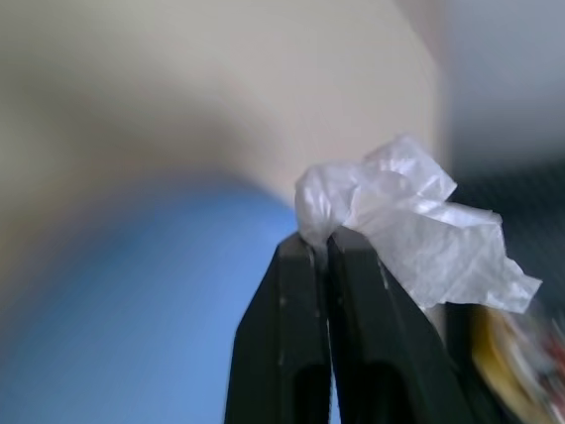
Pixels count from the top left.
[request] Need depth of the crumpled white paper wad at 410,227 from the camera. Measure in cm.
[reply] 10.6 centimeters.
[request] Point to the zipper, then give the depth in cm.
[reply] Can't see any zipper.
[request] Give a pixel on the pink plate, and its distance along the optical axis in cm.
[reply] Not in frame.
